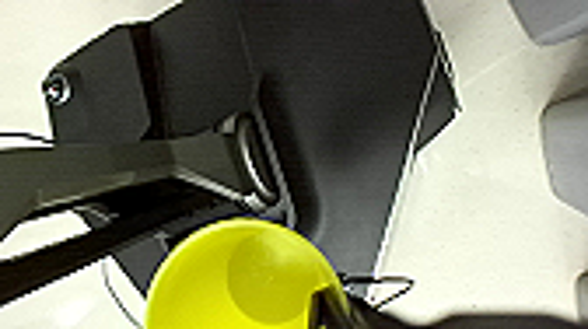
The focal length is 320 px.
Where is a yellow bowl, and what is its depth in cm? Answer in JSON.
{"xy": [243, 274], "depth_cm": 18.3}
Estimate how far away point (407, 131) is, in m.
0.38
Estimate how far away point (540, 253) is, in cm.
64.5
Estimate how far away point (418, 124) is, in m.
0.38
